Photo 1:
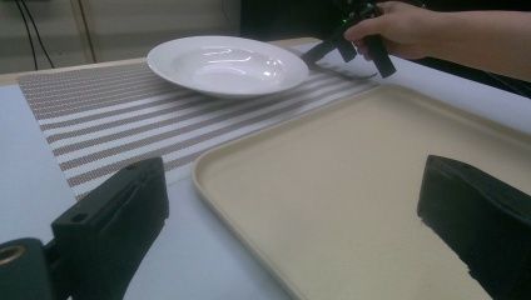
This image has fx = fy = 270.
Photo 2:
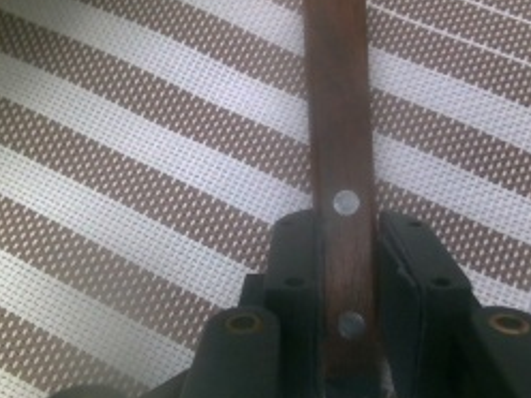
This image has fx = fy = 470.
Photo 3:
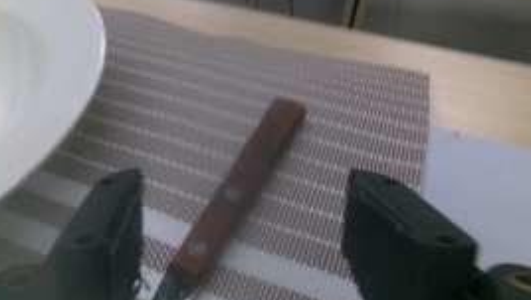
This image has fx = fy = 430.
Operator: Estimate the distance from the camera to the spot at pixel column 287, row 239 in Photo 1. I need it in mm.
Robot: 188
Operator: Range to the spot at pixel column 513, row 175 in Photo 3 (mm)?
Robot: 188
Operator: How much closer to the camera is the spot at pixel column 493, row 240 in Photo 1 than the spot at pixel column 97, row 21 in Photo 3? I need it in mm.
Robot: 119
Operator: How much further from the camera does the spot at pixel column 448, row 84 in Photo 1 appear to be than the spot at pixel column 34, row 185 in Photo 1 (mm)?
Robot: 308
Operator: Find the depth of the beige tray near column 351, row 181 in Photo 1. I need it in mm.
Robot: 246
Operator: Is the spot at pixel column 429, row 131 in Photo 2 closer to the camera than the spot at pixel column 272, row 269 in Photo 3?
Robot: Yes.
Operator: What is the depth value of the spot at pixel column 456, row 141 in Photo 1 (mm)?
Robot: 333
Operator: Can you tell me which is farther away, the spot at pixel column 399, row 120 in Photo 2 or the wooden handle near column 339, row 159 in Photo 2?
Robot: spot at pixel column 399, row 120 in Photo 2
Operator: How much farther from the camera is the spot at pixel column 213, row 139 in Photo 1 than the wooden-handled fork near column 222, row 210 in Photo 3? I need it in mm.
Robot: 119
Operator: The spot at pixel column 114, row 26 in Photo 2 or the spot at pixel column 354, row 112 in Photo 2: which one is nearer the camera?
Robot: spot at pixel column 354, row 112 in Photo 2
